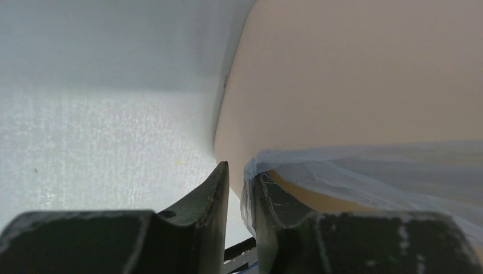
How far should you strafe to line up with the bag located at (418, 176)? Measure in cm. Roughly is fine. -> 7 centimeters to the right, approximately.
